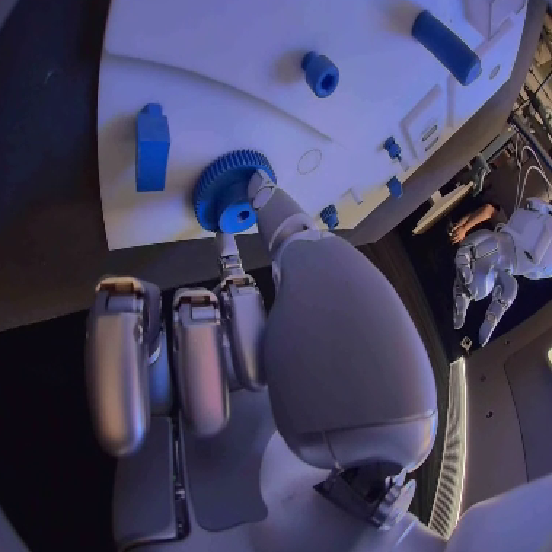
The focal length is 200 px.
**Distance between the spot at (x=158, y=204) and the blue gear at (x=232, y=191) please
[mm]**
Around 51 millimetres

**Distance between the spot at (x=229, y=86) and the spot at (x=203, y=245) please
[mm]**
Around 127 millimetres

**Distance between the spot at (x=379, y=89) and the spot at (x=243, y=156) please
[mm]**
Around 102 millimetres

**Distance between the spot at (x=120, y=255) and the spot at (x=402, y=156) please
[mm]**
Around 320 millimetres

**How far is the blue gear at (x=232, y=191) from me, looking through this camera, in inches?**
Around 4.5 inches

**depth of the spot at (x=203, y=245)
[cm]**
Around 18.1 centimetres

